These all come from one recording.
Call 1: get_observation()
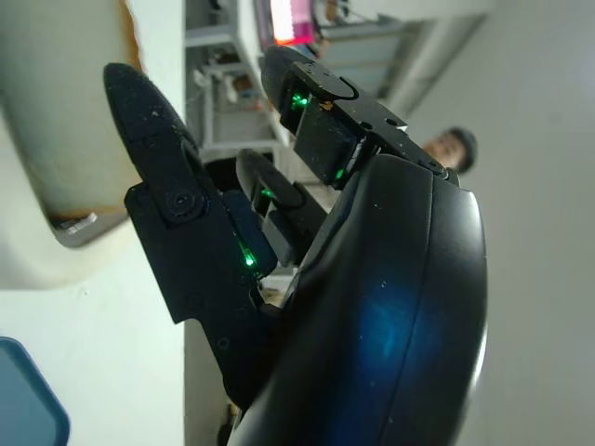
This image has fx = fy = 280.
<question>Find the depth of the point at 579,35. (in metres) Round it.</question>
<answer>about 1.9 m</answer>
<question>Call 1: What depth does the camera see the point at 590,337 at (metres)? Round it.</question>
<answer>about 1.8 m</answer>
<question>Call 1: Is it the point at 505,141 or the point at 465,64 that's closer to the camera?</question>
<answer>the point at 505,141</answer>
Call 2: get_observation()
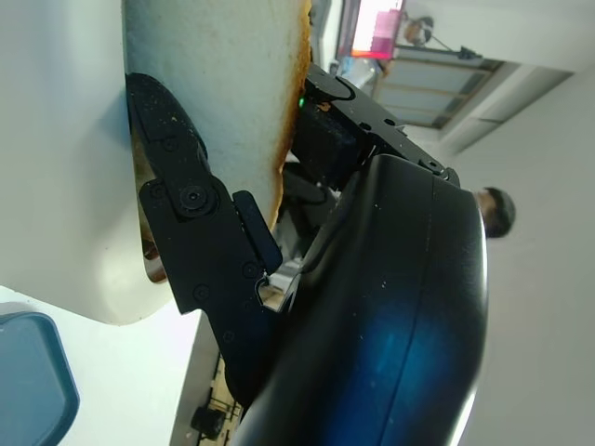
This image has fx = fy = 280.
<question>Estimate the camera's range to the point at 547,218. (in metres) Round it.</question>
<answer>about 2.5 m</answer>
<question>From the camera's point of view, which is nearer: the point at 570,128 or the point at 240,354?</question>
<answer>the point at 240,354</answer>
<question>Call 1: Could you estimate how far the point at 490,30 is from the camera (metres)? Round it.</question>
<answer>about 2.7 m</answer>
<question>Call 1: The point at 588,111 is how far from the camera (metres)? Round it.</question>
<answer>about 1.9 m</answer>
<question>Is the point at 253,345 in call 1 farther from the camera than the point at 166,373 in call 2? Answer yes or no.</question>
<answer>no</answer>
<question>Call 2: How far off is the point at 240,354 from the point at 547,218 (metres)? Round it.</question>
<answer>about 3.3 m</answer>
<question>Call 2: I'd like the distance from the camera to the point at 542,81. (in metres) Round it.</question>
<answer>about 2.7 m</answer>
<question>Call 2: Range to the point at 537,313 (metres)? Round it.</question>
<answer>about 2.3 m</answer>
